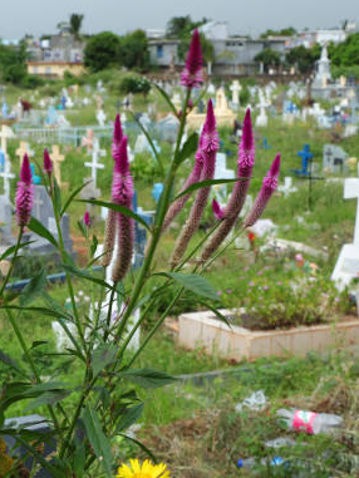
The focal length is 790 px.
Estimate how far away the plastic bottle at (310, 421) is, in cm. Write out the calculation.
Edges: (277, 415), (341, 424)
True size ≈ 30.3 cm
Size in pixels = sqrt((341 - 277)^2 + (424 - 415)^2) = 65 px
Depth = focal length * true size / size in pixels = 790 * 30.3 / 65 = 368.3 cm
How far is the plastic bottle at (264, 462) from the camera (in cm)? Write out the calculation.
Edges: (236, 463), (286, 461)
True size ≈ 21.2 cm
Size in pixels = sqrt((286 - 236)^2 + (463 - 461)^2) = 50 px
Depth = focal length * true size / size in pixels = 790 * 21.2 / 50 = 335.0 cm
